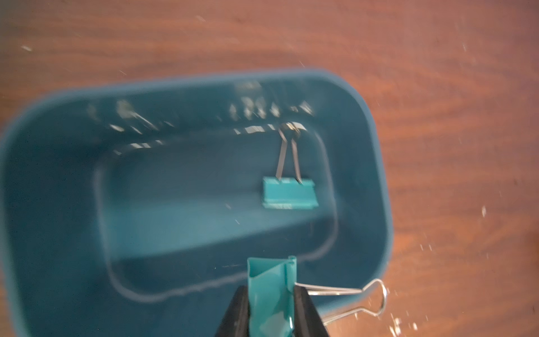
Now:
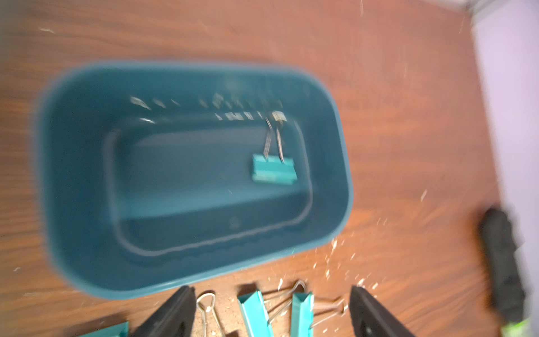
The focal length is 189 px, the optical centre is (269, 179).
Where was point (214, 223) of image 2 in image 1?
[220, 259]
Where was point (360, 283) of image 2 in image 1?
[396, 324]
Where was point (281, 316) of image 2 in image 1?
out of view
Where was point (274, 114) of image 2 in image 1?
[289, 122]
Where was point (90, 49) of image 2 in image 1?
[75, 64]
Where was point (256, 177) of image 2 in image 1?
[267, 205]
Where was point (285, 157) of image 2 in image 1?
[302, 177]
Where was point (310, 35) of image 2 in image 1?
[333, 16]
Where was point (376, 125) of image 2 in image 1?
[421, 125]
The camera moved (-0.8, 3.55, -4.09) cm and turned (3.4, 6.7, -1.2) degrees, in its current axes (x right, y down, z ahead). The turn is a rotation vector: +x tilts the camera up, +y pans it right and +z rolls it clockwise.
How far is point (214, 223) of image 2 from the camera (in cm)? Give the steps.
Match in image 1: (220, 259)
Lens distortion: small
Without the rotation = (220, 259) rotated by (-3.4, -6.7, 1.2) degrees = (192, 275)
Shift in y = 275 − 223 = 52 px
Pixels from centre = 275 − 179 = 96 px
Depth = (focal length × move down − pixels from centre × move ahead) / shift = (189 × 3.55 − 96 × (-4.09)) / 52 = (670.95 − (-392.64)) / 52 = 1063.59 / 52 = 20.5 cm
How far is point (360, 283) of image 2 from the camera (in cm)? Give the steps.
Match in image 1: (396, 324)
Lens distortion: small, but non-square pixels can throw off triangulation
Depth by eye ≈ 26.3 cm
